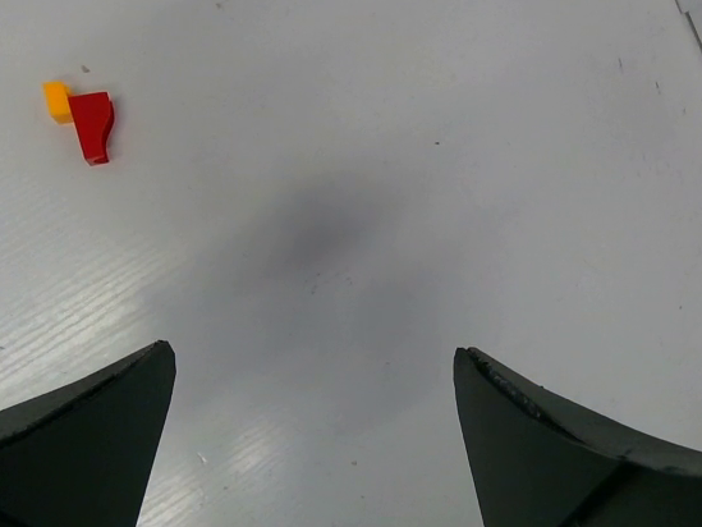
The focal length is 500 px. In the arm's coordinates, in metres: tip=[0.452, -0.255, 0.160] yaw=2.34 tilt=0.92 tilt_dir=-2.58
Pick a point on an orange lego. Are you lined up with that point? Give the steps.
Orange lego: at (55, 100)
Spot straight below the gripper: (259, 327)
Gap right in the picture ≈ -0.105 m
Gap up in the picture ≈ 0.114 m
Picture right, in the arm's axes = (cos(yaw), sin(yaw)) = (cos(2.34), sin(2.34)) = (-0.696, 0.718)
Picture up, in the arm's axes = (-sin(yaw), cos(yaw)) = (-0.718, -0.696)
Move = gap right × picture right + gap up × picture up = -0.105 × (-0.696, 0.718) + 0.114 × (-0.718, -0.696) = (-0.009, -0.155) m
Goal = tip + move = (0.452, -0.255) + (-0.009, -0.155) = (0.443, -0.410) m
Length of the move = √((-0.009)² + (-0.155)²) = 0.155 m
Lined up (within 0.02 m)? 0.155 ≥ 0.02, so no
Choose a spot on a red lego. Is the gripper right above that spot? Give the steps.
Red lego: at (92, 123)
Spot straight below the gripper: (259, 327)
Gap right in the picture ≈ -0.088 m
Gap up in the picture ≈ 0.105 m
Picture right, in the arm's axes = (cos(yaw), sin(yaw)) = (cos(2.34), sin(2.34)) = (-0.696, 0.718)
Picture up, in the arm's axes = (-sin(yaw), cos(yaw)) = (-0.718, -0.696)
Move = gap right × picture right + gap up × picture up = -0.088 × (-0.696, 0.718) + 0.105 × (-0.718, -0.696) = (-0.014, -0.136) m
Goal = tip + move = (0.452, -0.255) + (-0.014, -0.136) = (0.438, -0.391) m
Length of the move = √((-0.014)² + (-0.136)²) = 0.137 m
Lined up (within 0.02 m)? 0.137 ≥ 0.02, so no
